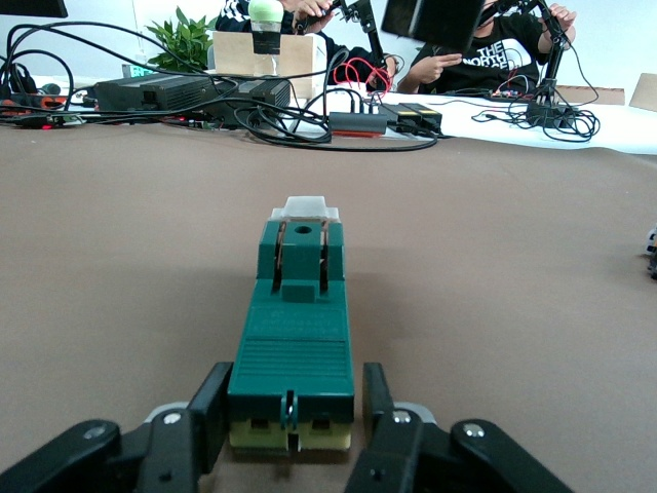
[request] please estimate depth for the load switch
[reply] 160 mm
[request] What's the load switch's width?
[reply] 42 mm
